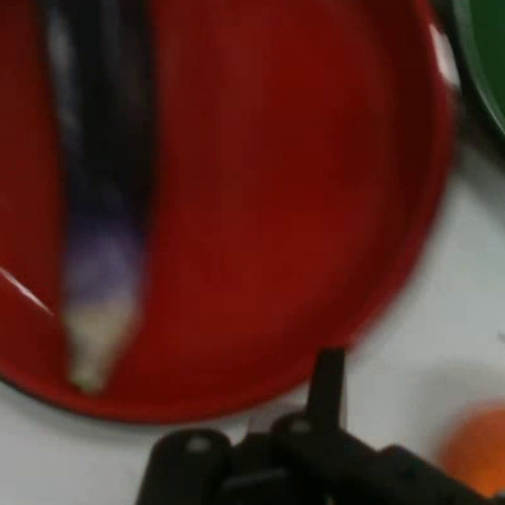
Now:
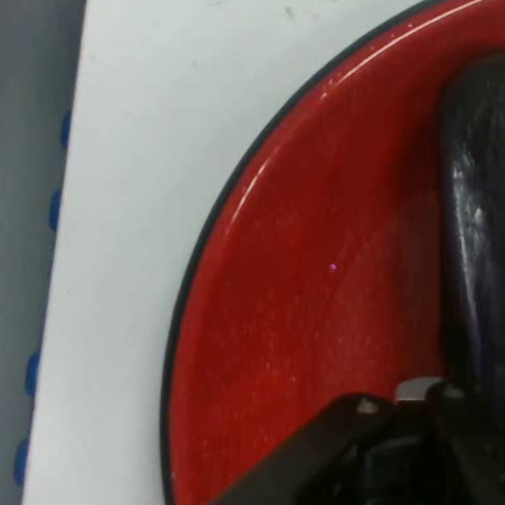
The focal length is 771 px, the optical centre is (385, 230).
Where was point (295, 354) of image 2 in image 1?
out of view
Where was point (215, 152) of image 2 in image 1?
out of view
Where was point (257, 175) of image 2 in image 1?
out of view
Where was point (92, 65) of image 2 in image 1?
out of view
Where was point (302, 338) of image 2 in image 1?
out of view
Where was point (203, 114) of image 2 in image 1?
out of view
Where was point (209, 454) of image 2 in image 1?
out of view
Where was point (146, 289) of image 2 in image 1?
out of view
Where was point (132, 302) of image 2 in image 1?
out of view
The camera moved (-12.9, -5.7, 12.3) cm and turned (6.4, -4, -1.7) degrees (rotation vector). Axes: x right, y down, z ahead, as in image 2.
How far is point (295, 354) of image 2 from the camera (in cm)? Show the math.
Same point in image 1: out of view, so can't triangulate
Estimated depth ≈ 23.3 cm
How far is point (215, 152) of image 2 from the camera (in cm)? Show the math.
Same point in image 1: out of view, so can't triangulate
Estimated depth ≈ 25.2 cm
